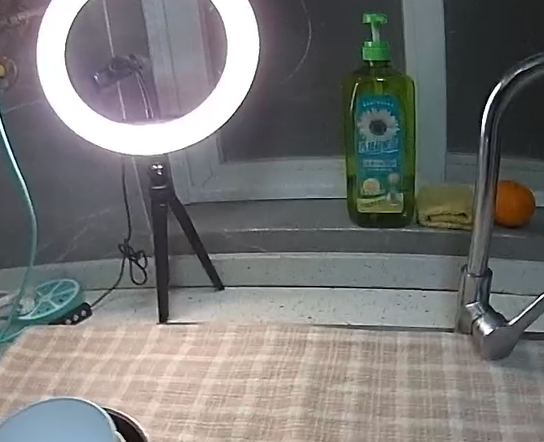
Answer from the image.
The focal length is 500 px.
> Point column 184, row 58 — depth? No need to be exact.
75 cm
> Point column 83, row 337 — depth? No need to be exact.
60 cm
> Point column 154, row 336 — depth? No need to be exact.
58 cm
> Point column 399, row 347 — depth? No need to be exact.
50 cm
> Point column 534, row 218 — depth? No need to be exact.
67 cm
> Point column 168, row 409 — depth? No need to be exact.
46 cm
